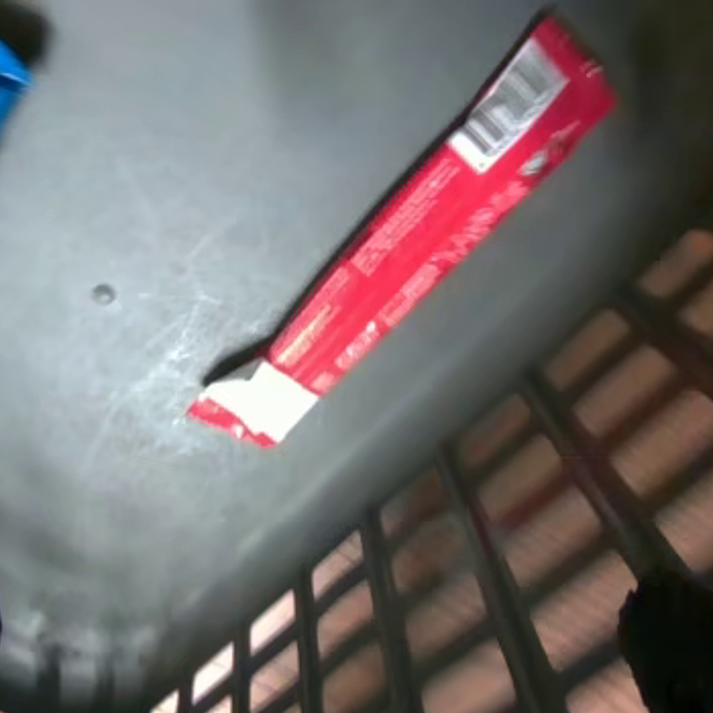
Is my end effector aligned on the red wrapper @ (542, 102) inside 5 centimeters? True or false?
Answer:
false
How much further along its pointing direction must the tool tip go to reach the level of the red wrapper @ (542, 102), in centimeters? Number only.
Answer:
12.2
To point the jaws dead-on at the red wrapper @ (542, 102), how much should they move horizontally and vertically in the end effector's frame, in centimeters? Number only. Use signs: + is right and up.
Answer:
(6.5, 5.8)
